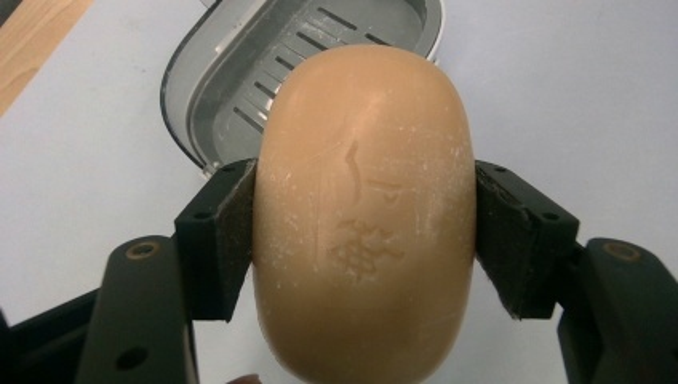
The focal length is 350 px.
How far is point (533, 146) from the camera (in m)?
0.187
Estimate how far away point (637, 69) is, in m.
0.187
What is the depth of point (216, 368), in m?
0.189
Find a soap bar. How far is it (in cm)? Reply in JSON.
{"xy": [363, 250], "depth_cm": 8.0}
